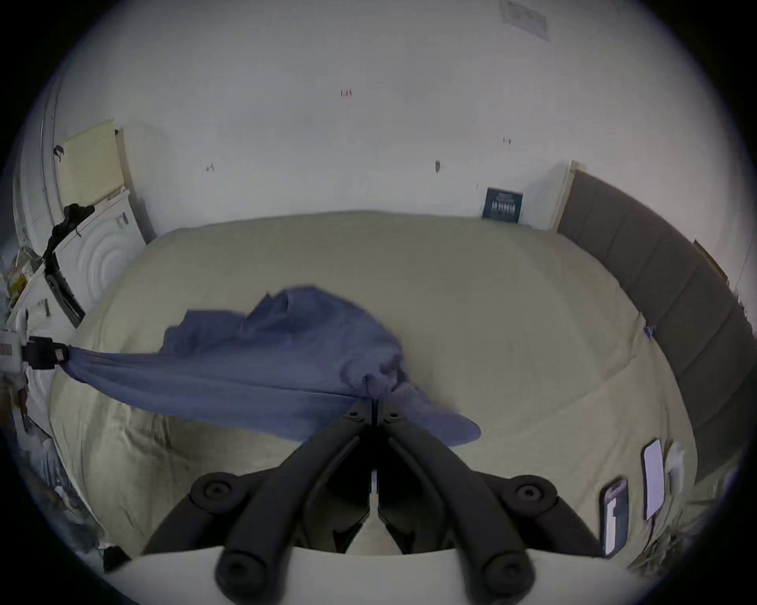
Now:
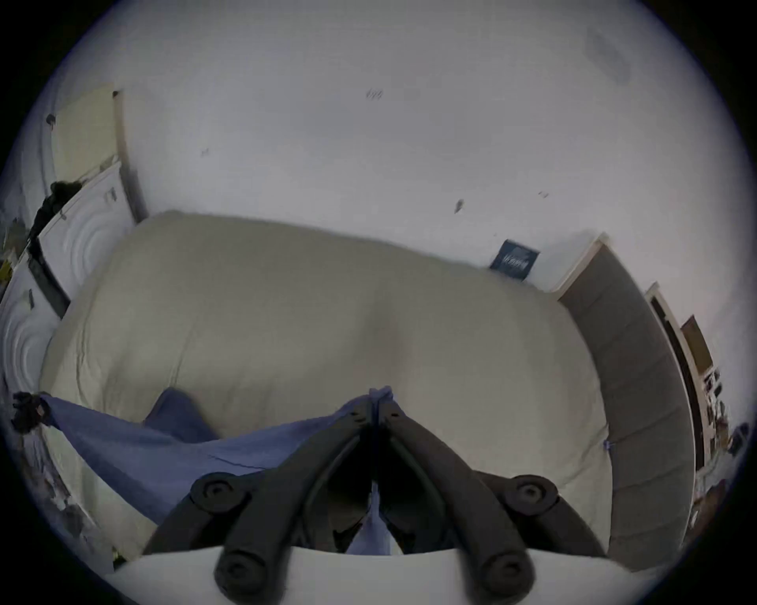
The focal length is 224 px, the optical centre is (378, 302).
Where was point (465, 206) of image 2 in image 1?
[442, 165]
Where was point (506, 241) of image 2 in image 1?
[489, 189]
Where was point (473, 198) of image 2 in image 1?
[447, 156]
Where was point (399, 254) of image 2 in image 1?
[395, 215]
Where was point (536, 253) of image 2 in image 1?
[520, 195]
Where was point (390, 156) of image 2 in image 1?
[369, 137]
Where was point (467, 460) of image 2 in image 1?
[510, 349]
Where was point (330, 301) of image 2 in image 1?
[339, 248]
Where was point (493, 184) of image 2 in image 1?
[460, 140]
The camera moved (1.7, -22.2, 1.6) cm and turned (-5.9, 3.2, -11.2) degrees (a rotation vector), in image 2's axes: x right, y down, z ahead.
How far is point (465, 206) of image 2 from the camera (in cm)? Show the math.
In image 1: (442, 165)
Lens distortion: too large to triangulate
Estimated depth ≈ 67.8 cm
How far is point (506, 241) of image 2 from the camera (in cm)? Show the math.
In image 1: (489, 189)
Lens distortion: too large to triangulate
Estimated depth ≈ 74.4 cm
